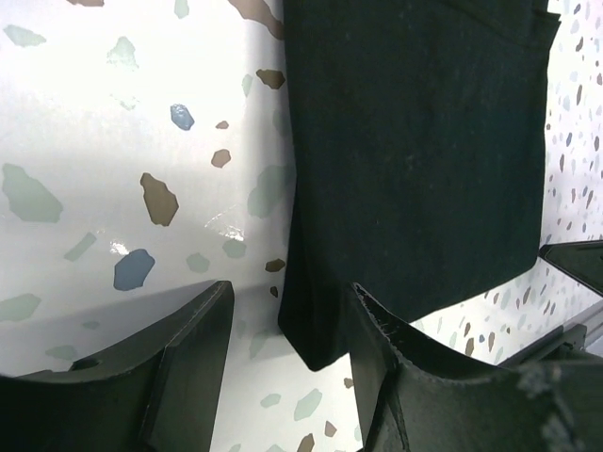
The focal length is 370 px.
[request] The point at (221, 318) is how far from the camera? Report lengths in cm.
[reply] 12.7 centimeters
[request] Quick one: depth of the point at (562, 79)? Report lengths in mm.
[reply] 336 millimeters
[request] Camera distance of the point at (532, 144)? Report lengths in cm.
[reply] 28.6 centimeters
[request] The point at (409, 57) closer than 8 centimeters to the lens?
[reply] no
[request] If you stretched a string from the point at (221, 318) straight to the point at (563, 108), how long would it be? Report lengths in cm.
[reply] 38.5 centimeters
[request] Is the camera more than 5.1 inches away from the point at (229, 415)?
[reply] yes
